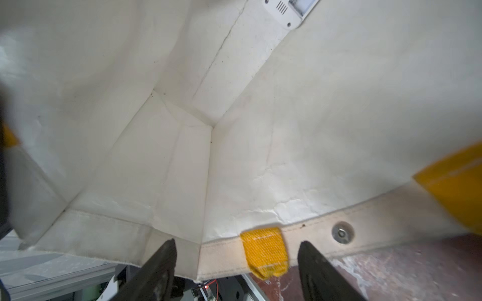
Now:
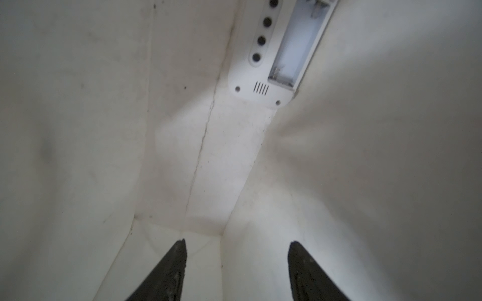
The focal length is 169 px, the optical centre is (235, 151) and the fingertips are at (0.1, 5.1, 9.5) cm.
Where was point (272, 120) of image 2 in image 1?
[279, 42]
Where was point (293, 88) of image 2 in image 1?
[302, 17]
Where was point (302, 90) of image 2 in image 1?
[306, 22]
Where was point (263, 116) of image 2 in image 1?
[274, 36]
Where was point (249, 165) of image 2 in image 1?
[251, 76]
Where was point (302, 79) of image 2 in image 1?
[309, 13]
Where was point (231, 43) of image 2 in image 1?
out of view
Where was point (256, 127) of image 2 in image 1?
[266, 44]
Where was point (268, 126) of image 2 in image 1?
[275, 47]
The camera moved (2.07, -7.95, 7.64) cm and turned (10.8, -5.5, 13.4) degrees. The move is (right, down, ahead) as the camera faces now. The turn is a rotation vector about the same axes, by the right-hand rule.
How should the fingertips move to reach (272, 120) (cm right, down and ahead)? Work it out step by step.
In image 1: (279, 42)
Lens distortion: small, but non-square pixels can throw off triangulation
Depth by eye ≈ 17.7 cm
Right of the camera ≈ 3.9 cm
Down from the camera ≈ -3.0 cm
From the fingertips = (right, down, depth) − fingertips = (3.9, -3.0, 17.7) − (0.1, 5.1, 9.5) = (3.8, -8.1, 8.2) cm
Between the fingers? no
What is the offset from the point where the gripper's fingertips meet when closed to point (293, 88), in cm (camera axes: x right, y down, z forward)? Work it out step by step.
In image 1: (302, 17)
Lens distortion: small, but non-square pixels can throw off triangulation
Depth by eye ≈ 14.8 cm
Right of the camera ≈ 5.1 cm
Down from the camera ≈ -5.2 cm
From the fingertips = (right, down, depth) − fingertips = (5.1, -5.2, 14.8) − (0.1, 5.1, 9.5) = (5.0, -10.3, 5.3) cm
Between the fingers? no
